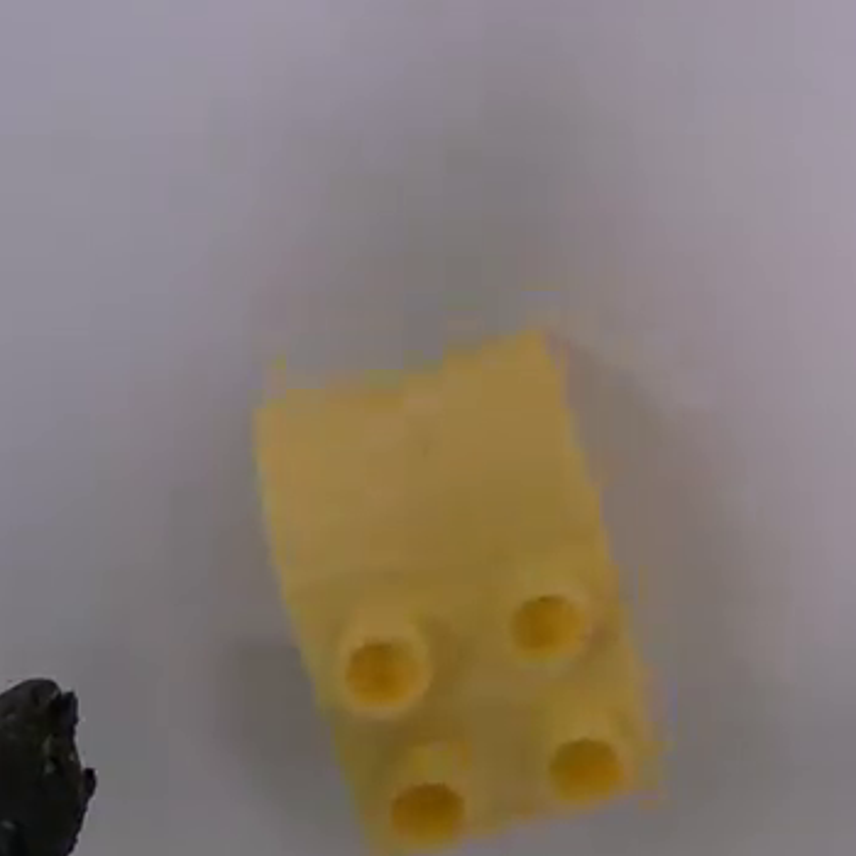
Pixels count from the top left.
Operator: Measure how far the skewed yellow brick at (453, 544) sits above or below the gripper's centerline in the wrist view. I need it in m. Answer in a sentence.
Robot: In the gripper frame, the vertical correction needed to align with the skewed yellow brick at (453, 544) is 0.022 metres up.
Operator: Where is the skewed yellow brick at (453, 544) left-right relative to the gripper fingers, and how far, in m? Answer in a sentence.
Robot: Seen from the wrist camera, the skewed yellow brick at (453, 544) is offset from the fingertips by 0.007 metres left.
